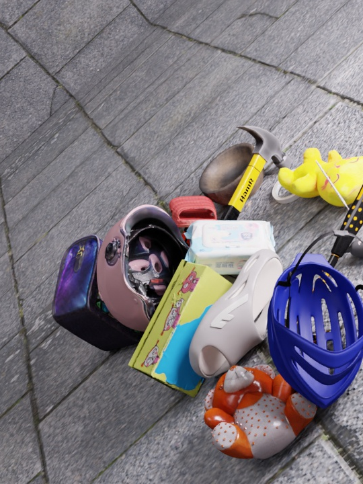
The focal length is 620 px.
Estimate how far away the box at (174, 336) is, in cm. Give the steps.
Opposite edges: (214, 270), (159, 381)
True size ~ 22.6 cm
Size in the image = sqrt((214 - 159)**2 + (381 - 270)**2) = 124 px
Depth = focal length * true size / size in the image = 620 * 22.6 / 124 = 113.0 cm
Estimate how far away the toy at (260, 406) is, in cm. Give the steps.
Opposite edges: (281, 376), (217, 449)
True size ~ 15.1 cm
Size in the image = sqrt((281 - 217)**2 + (449 - 376)**2) = 97 px
Depth = focal length * true size / size in the image = 620 * 15.1 / 97 = 96.5 cm
